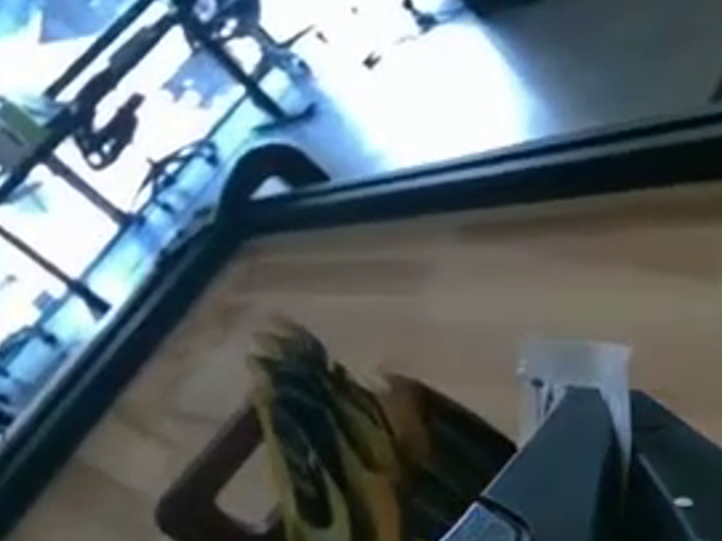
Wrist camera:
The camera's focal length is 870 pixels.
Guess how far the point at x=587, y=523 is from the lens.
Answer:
6.7 cm, roughly.
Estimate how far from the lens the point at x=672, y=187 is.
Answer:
That's 31.2 cm.
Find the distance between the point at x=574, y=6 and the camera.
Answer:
It's roughly 305.3 cm from the lens.
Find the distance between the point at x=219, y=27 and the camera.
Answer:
Looks like 419.7 cm.
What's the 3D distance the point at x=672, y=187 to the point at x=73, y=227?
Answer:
Approximately 400.9 cm.
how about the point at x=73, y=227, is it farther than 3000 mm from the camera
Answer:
Yes.
